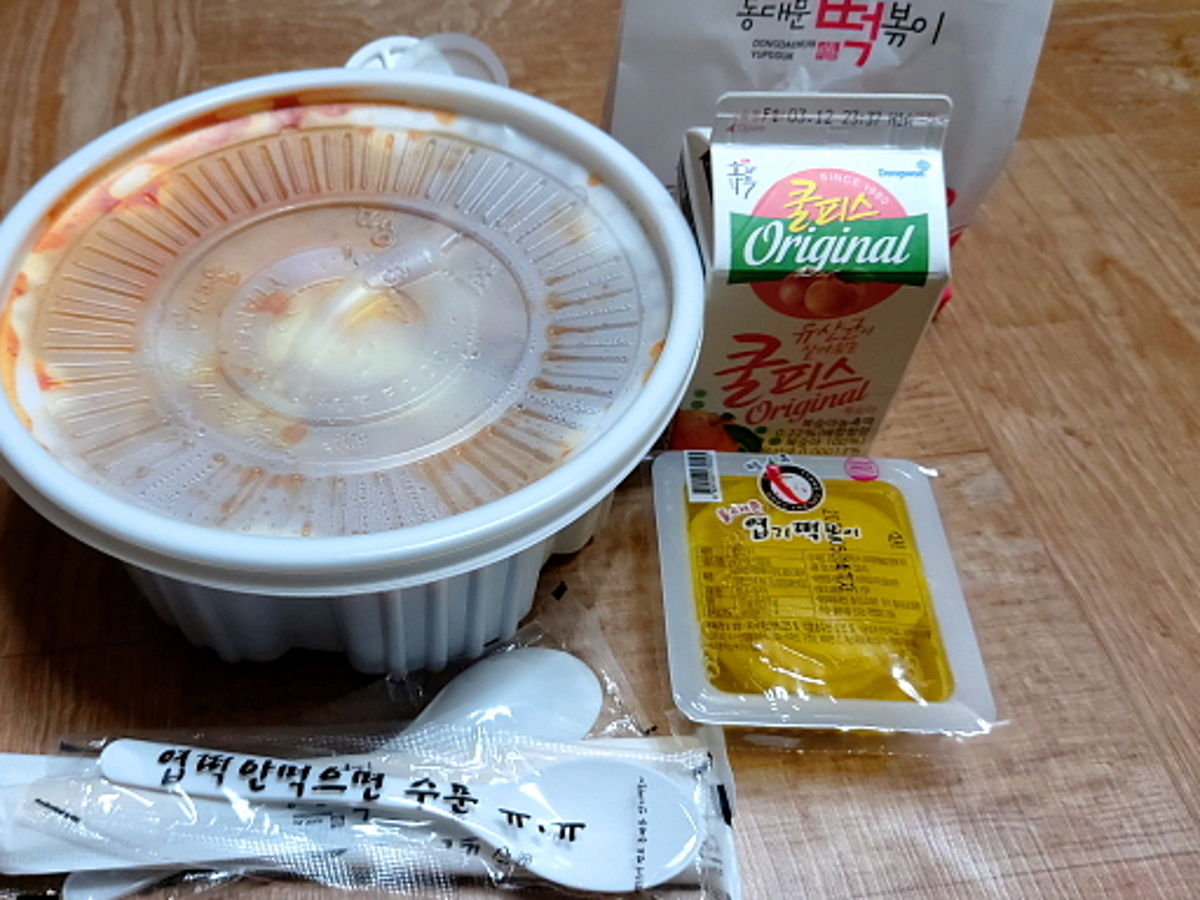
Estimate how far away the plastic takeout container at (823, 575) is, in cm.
33.6
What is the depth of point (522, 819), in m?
0.29
